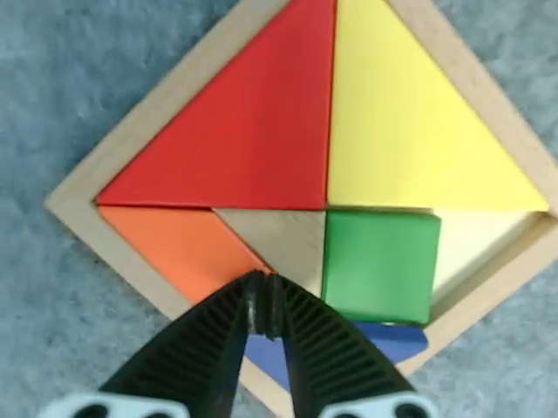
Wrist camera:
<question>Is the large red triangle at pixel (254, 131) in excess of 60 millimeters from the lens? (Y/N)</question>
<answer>Y</answer>
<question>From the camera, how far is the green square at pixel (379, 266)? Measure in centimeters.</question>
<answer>12.2 centimeters</answer>
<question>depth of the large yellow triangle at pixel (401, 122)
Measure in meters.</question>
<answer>0.113 meters</answer>
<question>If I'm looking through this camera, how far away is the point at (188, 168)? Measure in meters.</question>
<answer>0.114 meters</answer>
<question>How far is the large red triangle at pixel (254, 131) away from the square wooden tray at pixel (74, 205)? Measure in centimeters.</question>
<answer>5.7 centimeters</answer>
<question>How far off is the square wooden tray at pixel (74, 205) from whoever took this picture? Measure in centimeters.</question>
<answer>11.6 centimeters</answer>
